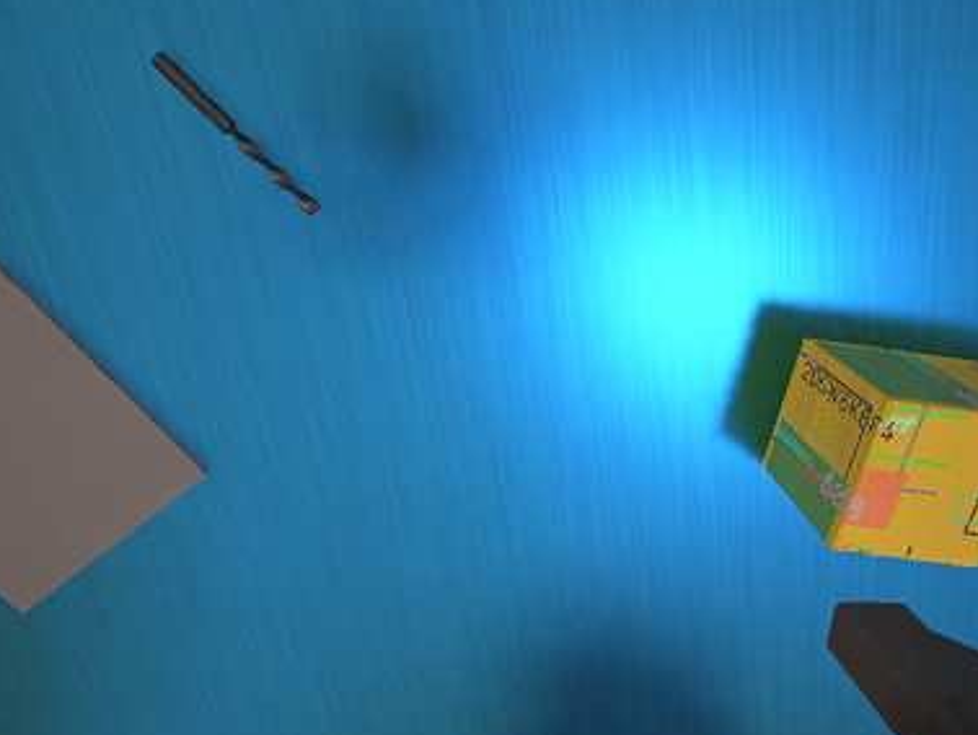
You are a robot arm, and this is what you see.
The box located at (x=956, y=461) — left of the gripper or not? No.
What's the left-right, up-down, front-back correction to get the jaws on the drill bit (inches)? Left by 2 in, up by 2 in and forward by 5 in.
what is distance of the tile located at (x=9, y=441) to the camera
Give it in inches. 9 in.
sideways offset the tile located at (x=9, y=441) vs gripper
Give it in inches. Left by 5 in.
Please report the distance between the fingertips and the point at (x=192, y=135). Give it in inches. 6 in.
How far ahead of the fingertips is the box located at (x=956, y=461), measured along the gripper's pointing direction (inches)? 4 in.
